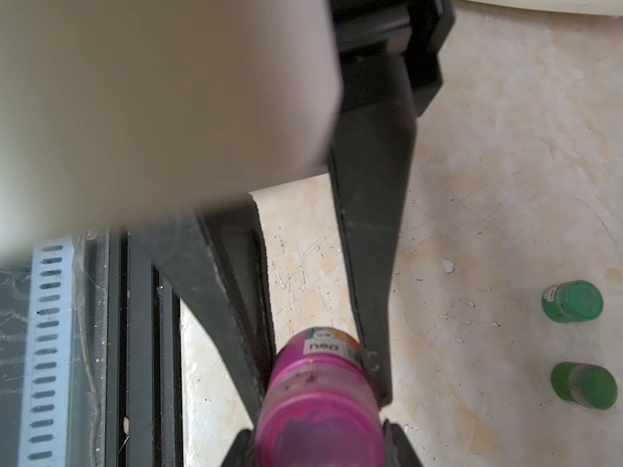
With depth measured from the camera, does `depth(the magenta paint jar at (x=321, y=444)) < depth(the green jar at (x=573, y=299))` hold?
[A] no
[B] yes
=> B
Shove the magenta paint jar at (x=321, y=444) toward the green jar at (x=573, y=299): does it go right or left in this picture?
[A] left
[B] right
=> B
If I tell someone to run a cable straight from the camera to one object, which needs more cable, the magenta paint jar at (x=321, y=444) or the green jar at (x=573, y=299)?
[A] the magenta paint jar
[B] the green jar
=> B
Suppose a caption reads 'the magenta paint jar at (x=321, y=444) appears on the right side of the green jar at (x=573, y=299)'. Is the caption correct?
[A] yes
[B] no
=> B
